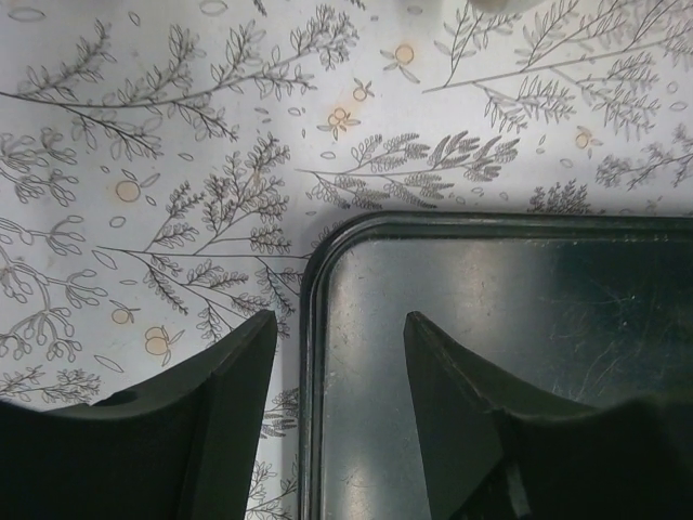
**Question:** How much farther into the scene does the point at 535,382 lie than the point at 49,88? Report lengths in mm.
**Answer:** 86 millimetres.

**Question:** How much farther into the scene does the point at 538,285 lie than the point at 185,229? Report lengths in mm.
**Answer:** 50 millimetres.

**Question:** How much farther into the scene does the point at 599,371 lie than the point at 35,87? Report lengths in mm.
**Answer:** 98 millimetres.

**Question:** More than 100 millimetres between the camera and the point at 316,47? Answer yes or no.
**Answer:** Yes.

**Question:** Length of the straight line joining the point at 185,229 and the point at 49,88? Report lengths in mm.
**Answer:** 72 millimetres.

